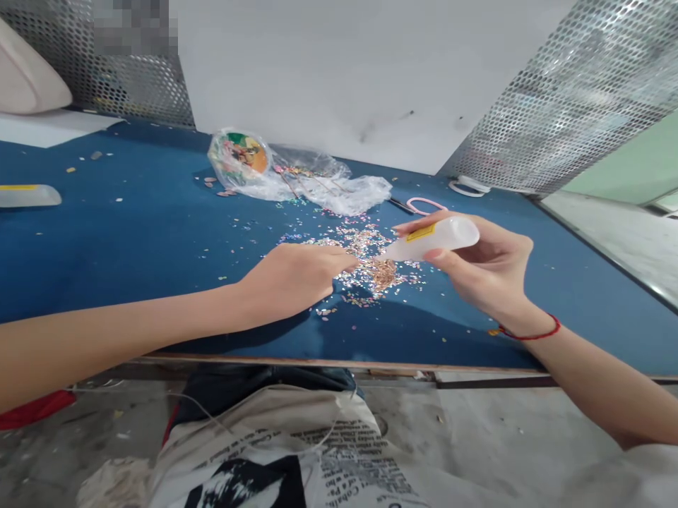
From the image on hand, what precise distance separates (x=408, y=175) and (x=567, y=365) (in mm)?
558

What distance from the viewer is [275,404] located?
1.042 feet

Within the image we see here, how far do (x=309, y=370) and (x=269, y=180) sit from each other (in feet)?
1.514

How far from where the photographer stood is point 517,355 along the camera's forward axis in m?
0.261

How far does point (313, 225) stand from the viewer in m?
0.340

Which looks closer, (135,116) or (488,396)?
(135,116)

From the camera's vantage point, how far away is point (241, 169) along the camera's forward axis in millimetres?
344

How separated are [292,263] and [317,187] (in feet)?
1.008

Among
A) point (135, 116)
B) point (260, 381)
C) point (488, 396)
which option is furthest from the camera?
point (488, 396)

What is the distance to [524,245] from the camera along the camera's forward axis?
0.179m

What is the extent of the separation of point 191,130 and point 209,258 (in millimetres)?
508

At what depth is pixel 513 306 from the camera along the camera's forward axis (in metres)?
0.193

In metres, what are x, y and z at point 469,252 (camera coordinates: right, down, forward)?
(0.113, -0.002, 0.206)

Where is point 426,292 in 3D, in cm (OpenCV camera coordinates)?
(10.9, 6.3, 29.2)

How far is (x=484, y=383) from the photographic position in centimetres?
114.8

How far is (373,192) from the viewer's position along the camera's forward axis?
396 millimetres

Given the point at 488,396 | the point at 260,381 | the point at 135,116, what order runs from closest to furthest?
the point at 260,381, the point at 135,116, the point at 488,396

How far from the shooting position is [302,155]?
50.2 centimetres

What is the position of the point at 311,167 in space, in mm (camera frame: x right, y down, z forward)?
(-62, -248, 488)

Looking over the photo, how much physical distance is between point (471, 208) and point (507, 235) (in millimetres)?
426

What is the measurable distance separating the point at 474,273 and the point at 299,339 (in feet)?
0.538

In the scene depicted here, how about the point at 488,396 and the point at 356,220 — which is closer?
the point at 356,220

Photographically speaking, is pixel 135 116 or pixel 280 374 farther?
pixel 135 116
